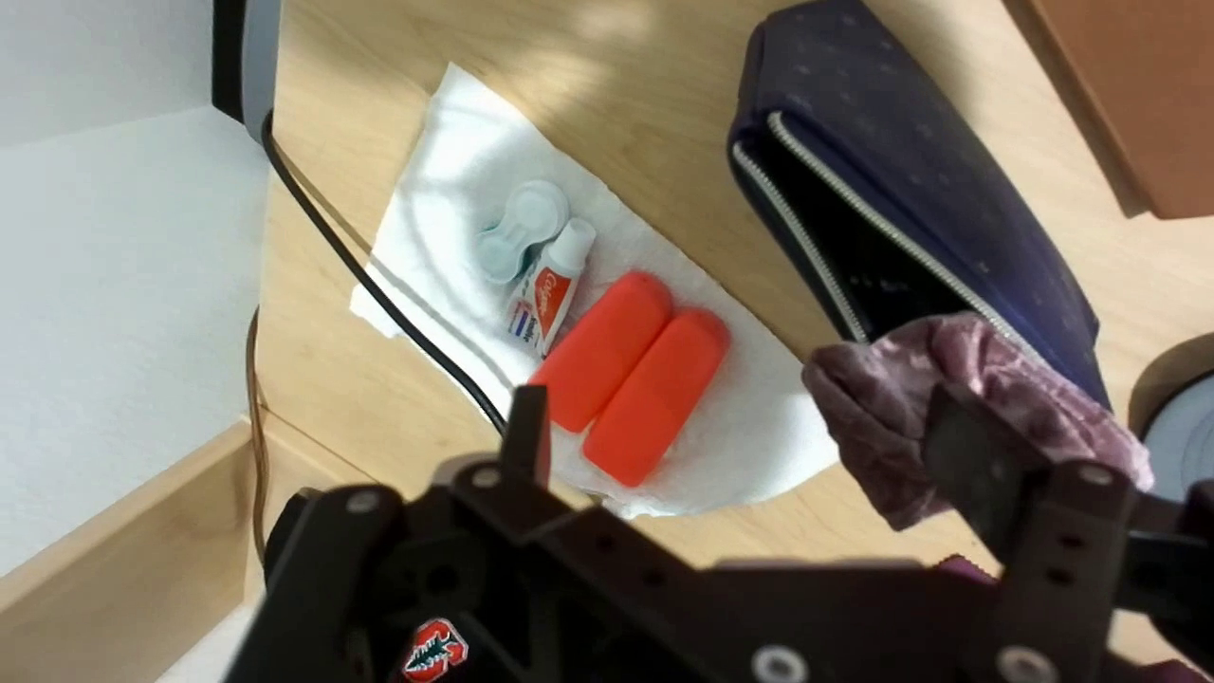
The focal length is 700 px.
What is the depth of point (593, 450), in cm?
39.9
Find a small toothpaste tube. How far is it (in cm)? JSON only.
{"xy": [545, 299], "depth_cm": 37.0}
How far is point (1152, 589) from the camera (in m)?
0.11
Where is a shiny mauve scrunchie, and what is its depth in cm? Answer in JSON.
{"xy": [892, 418], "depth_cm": 17.8}
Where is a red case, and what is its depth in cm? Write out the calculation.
Location: (654, 398)
Endpoints: (631, 372), (691, 415)
Apparent size = √((691 - 631)² + (415 - 372)²) = 74 px
Actual size ≈ 3.9 cm
Distance = focal length × actual size / apparent size = 700 × 3.9 / 74 = 36.9 cm
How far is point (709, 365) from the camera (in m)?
0.35
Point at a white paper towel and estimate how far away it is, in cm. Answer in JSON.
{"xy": [759, 455], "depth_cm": 37.4}
